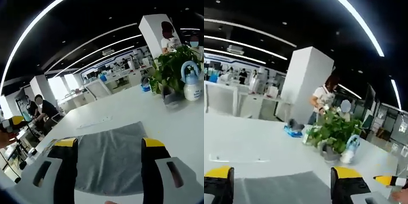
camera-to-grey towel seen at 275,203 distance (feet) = 1
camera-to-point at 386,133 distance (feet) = 18
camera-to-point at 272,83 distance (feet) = 21
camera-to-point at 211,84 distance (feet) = 3
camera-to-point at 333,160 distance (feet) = 2
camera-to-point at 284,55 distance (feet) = 18
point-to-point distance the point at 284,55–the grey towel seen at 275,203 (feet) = 19
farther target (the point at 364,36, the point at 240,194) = point at 364,36
